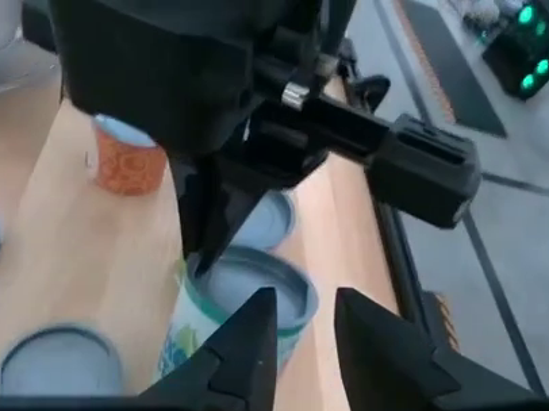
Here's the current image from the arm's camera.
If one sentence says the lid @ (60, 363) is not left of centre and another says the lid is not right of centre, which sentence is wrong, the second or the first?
The first
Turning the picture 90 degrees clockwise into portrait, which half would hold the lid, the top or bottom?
Top
